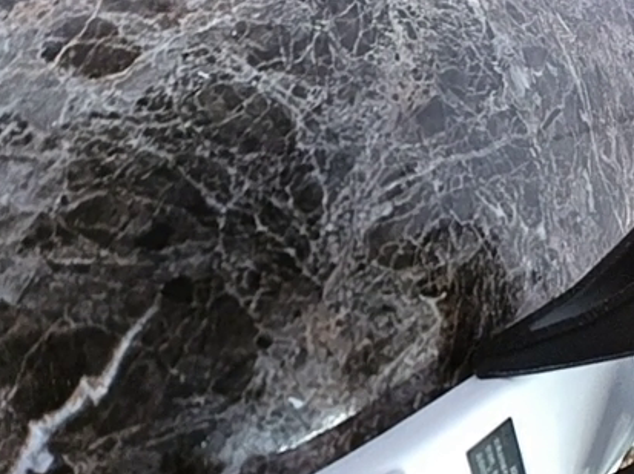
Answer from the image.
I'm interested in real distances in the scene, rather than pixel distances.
- direct distance the point at (51, 368)–the point at (108, 229): 0.028 meters
- the point at (122, 281) distance from viewpoint: 0.094 meters
- the point at (92, 2) camera depth: 0.098 meters
- the point at (108, 229) distance to camera: 0.094 meters
- deeper of the point at (467, 393) and the point at (51, 368): The point at (467, 393)
- the point at (215, 373) z distance from camera: 0.100 meters
